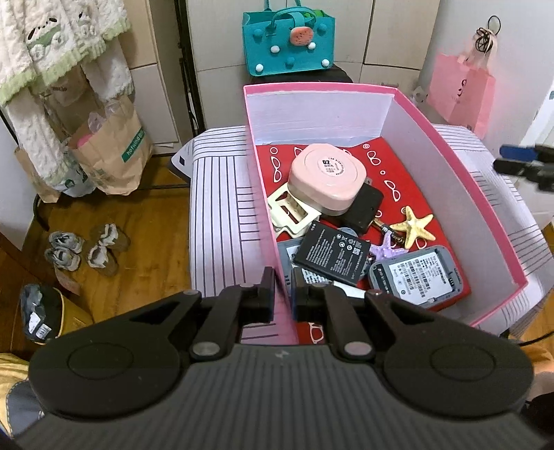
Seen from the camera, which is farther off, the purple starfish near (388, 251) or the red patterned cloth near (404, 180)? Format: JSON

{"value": "red patterned cloth"}

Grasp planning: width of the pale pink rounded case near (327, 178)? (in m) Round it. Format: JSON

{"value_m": 0.07}

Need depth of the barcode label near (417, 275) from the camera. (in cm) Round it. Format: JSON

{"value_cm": 22}

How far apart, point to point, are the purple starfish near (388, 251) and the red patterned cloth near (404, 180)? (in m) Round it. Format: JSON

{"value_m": 0.11}

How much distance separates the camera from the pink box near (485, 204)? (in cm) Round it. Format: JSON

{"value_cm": 19}

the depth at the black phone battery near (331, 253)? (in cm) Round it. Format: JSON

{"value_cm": 24}

